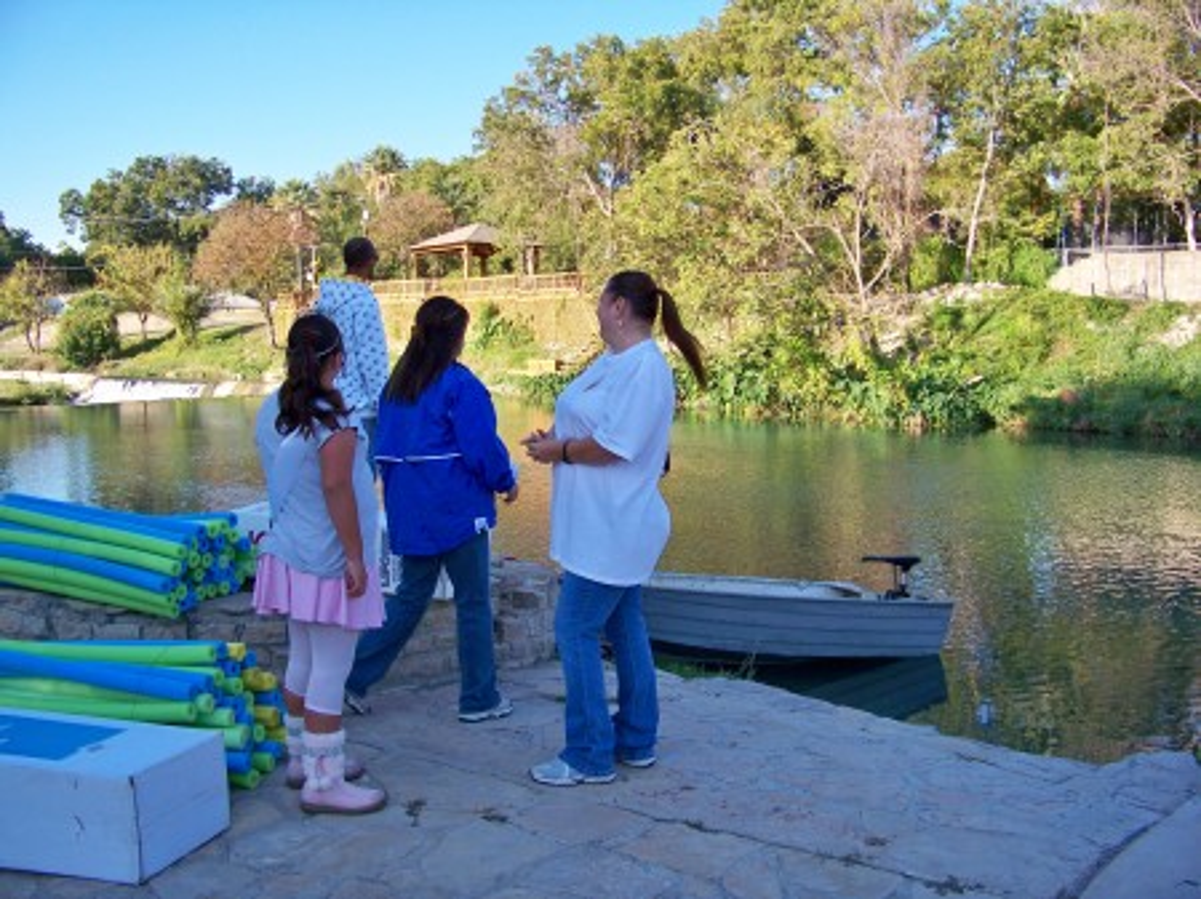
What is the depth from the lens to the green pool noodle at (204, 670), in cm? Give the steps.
Edge pixels: (168, 666), (231, 691)
True span across the line of sight ≈ 19.9 cm
Span in pixels = √((231 - 168)² + (691 - 666)²) = 68 px
Focal length ≈ 1200 px
Depth = focal length · true span / span in pixels = 1200 · 19.9 / 68 = 351.2 cm
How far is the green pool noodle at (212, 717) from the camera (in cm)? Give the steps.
Edge pixels: (194, 721), (236, 721)
True span across the line of sight ≈ 12.2 cm
Span in pixels = 236 - 194 = 42 px
Depth = focal length · true span / span in pixels = 1200 · 12.2 / 42 = 348.6 cm
